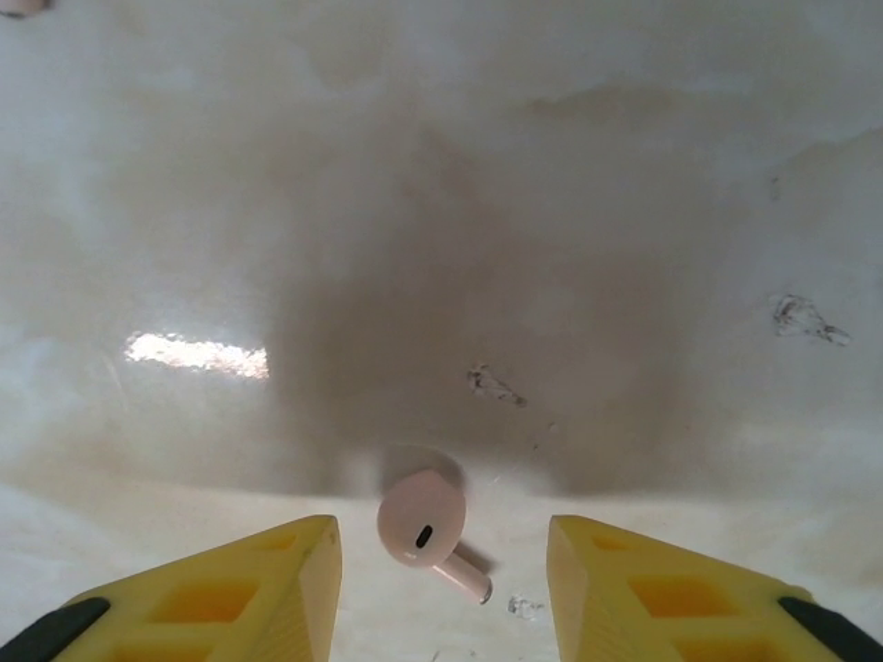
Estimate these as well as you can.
Prompt: What is the lateral distance, with direction, from the gripper tips to the pale pink earbud at <421, 516>?
Response: 4 mm to the left

